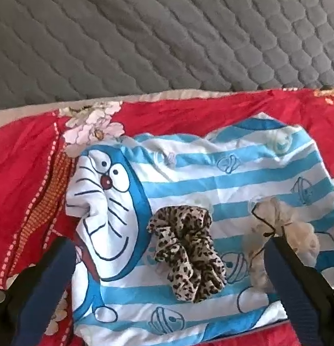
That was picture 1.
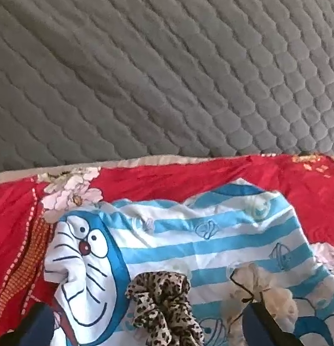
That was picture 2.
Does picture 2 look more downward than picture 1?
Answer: no
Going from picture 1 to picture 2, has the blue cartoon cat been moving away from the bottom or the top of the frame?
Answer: the top
